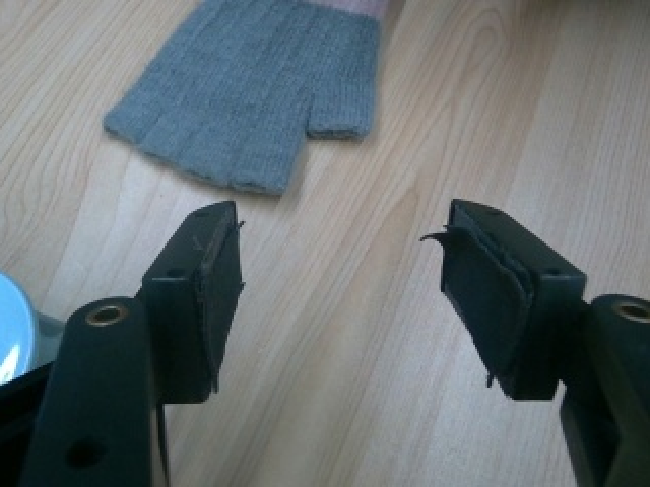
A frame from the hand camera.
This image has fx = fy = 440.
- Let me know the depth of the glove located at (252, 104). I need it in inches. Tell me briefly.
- Somewhere near 7.9 inches.
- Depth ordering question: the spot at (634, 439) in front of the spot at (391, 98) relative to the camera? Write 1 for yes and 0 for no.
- 1
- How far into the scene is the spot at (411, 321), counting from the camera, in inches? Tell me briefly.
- Depth: 6.9 inches.
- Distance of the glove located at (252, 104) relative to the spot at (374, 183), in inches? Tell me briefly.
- Close to 2.6 inches.
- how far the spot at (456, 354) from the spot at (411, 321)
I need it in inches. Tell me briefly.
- roughly 0.8 inches
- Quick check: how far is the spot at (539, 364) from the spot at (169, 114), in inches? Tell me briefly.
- It comes to 7.1 inches.
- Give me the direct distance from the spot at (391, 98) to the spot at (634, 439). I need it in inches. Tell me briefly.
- approx 7.3 inches
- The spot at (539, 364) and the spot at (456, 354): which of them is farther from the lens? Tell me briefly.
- The spot at (456, 354).
